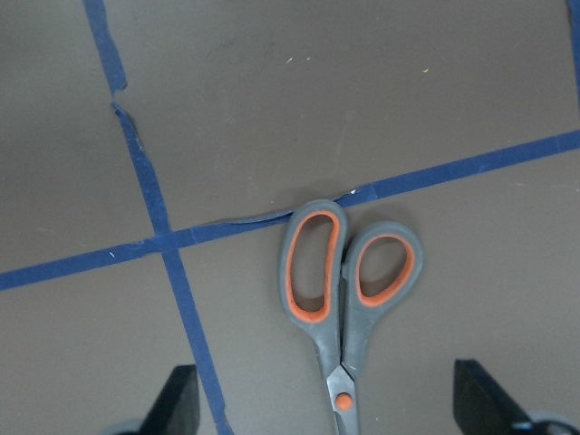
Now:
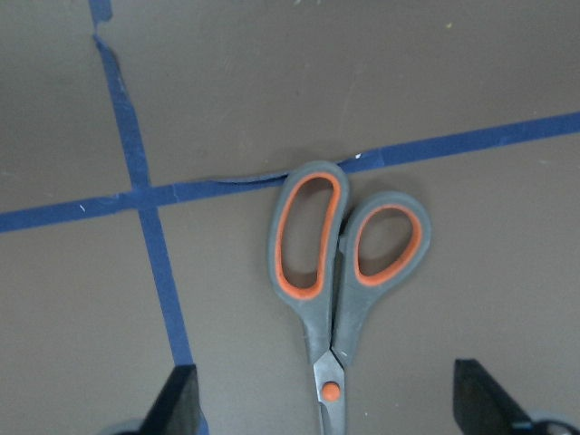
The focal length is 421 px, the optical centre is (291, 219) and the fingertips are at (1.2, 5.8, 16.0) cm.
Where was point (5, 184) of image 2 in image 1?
[42, 238]
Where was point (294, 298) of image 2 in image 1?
[305, 322]
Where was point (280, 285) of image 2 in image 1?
[292, 311]
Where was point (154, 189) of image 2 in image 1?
[174, 234]
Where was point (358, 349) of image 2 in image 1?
[365, 362]
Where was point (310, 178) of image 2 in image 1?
[312, 215]
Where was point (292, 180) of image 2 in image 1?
[296, 219]
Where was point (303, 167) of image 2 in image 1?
[305, 206]
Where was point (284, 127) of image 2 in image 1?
[285, 171]
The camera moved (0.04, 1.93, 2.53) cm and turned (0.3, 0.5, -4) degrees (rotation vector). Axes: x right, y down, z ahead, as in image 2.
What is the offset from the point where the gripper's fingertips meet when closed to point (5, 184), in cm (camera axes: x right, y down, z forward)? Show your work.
Match in image 1: (42, 238)
Lens distortion: small
Corrected for the turn = (42, 238) rotated by (-0.3, -0.5, 4) degrees = (36, 223)
Shift in y = 223 - 184 = 39 px
Pixels from centre = 223 - 219 = 4 px
Depth = (focal length · move down - pixels from centre · move ahead) / shift = (421 · 1.93 - 4 · 2.53) / 39 = (812.53 - 10.12) / 39 = 802.41 / 39 = 20.6 cm
Right of the camera = (x - centre x) · depth / focal length = (5 - 291) · 20.6 / 421 = -14.0 cm
Down from the camera = (y - centre y) · depth / focal length = (184 - 219) · 20.6 / 421 = -1.7 cm
From the fingertips = (right, down, depth) - fingertips = (-14.0, -1.7, 20.6) - (1.2, 5.8, 16.0) = (-15.2, -7.5, 4.6) cm
Would closing now pinch that exact spot? no
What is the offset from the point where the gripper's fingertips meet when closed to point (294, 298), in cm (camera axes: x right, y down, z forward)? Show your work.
Match in image 1: (305, 322)
Lens distortion: small
Corrected for the turn = (305, 322) rotated by (-0.3, -0.5, 4) degrees = (294, 325)
Shift in y = 325 - 298 = 27 px
Pixels from centre = 325 - 219 = 106 px
Depth = (focal length · move down - pixels from centre · move ahead) / shift = (421 · 1.93 - 106 · 2.53) / 27 = (812.53 - 268.18) / 27 = 544.35 / 27 = 20.2 cm
Right of the camera = (x - centre x) · depth / focal length = (294 - 291) · 20.2 / 421 = 0.1 cm
Down from the camera = (y - centre y) · depth / focal length = (298 - 219) · 20.2 / 421 = 3.8 cm
From the fingertips = (right, down, depth) - fingertips = (0.1, 3.8, 20.2) - (1.2, 5.8, 16.0) = (-1.1, -2.0, 4.2) cm
Would closing now pinch that exact spot? no
